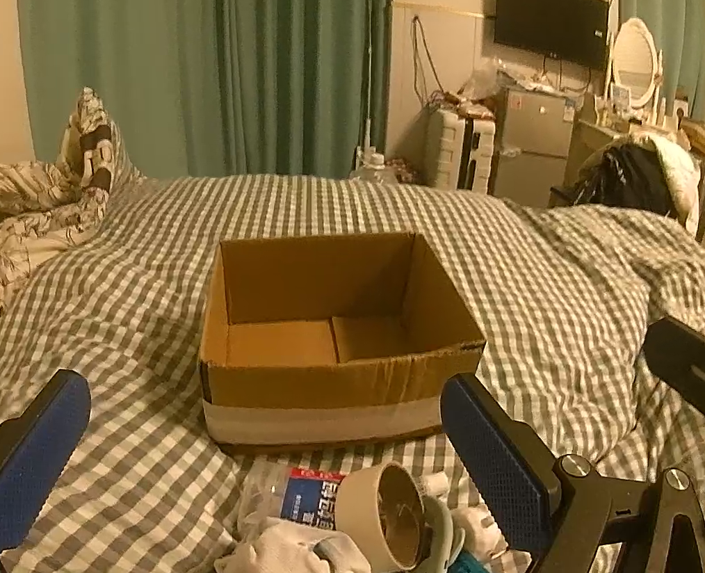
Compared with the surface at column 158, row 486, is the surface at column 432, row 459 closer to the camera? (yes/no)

No

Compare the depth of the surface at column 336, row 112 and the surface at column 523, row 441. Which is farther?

surface at column 336, row 112

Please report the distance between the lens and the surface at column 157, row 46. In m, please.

1.23

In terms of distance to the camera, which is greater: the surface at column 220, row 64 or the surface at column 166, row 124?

surface at column 220, row 64

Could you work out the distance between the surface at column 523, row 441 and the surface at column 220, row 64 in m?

2.41

